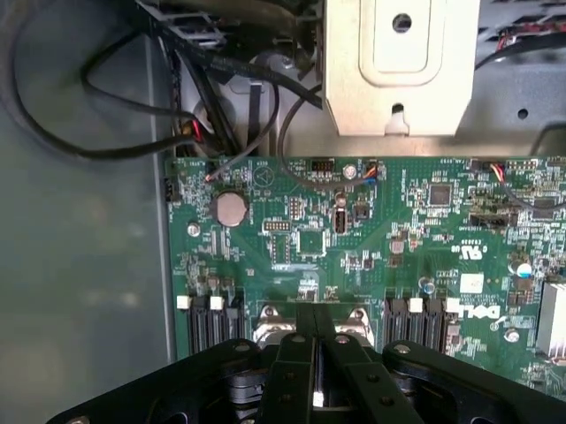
I want to know how far the spot at x=87, y=159 is from the green board near x=353, y=238.
Answer: 14.3 centimeters
Estimate depth: the green board near x=353, y=238.
Answer: 20.7 centimeters
Does the spot at x=502, y=392 lie farther from the camera than the spot at x=87, y=159? (yes/no)
Answer: no
How far would I have to move to get from the spot at x=500, y=125 to the spot at x=103, y=252 in a straight line?
Answer: 22.3 centimeters
What's the range from the camera to the spot at x=195, y=378?
Answer: 8.8 centimeters
Measured from the camera, is the spot at x=106, y=113 farther than the spot at x=245, y=311? (yes/no)
Answer: no
